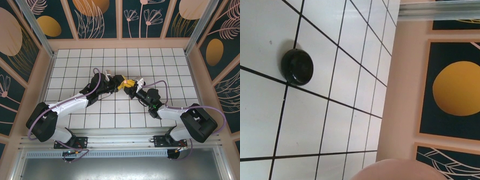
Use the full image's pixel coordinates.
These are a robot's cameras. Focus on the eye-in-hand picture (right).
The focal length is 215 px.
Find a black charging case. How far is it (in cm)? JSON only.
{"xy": [297, 66], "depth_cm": 27.6}
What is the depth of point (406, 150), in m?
0.698
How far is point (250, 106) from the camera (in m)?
0.241
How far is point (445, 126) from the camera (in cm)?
67.8
